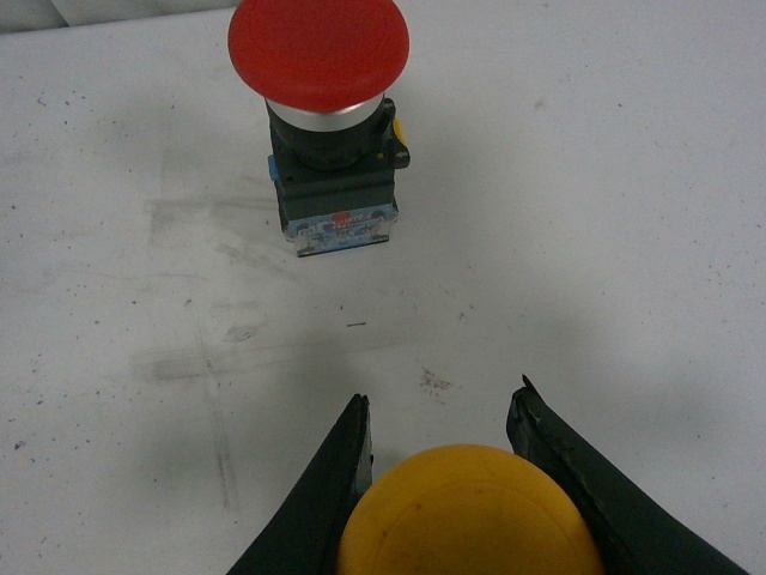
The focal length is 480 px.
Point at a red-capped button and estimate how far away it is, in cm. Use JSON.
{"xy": [309, 54], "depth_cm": 9.8}
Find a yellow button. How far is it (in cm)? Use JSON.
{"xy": [461, 509], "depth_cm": 6.4}
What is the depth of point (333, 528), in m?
0.065
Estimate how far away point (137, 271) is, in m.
0.157
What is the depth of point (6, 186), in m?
0.167
